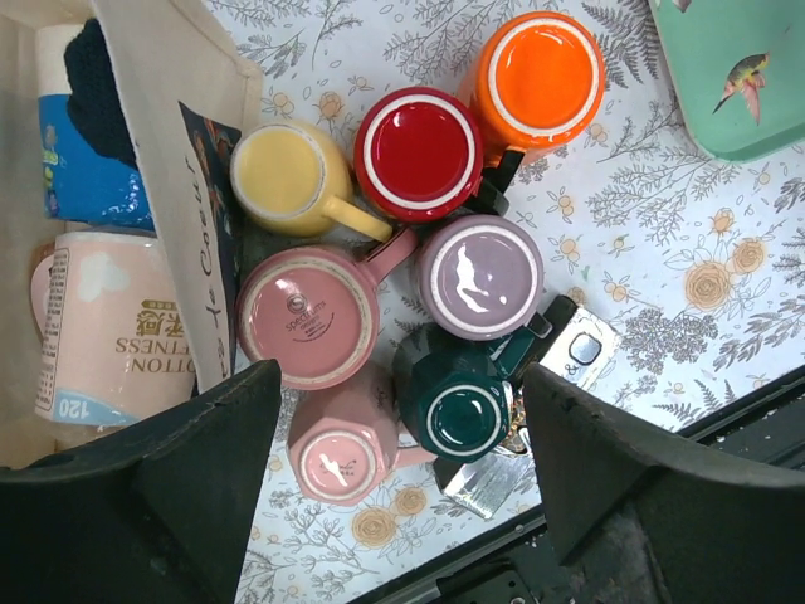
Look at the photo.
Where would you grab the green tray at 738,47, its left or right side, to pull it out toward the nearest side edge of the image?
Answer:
right
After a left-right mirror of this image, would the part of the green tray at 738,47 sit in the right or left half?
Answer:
left
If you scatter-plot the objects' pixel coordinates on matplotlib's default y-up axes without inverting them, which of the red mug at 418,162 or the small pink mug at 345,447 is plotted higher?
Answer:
the small pink mug
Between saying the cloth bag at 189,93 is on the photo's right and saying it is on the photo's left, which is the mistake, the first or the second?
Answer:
the first
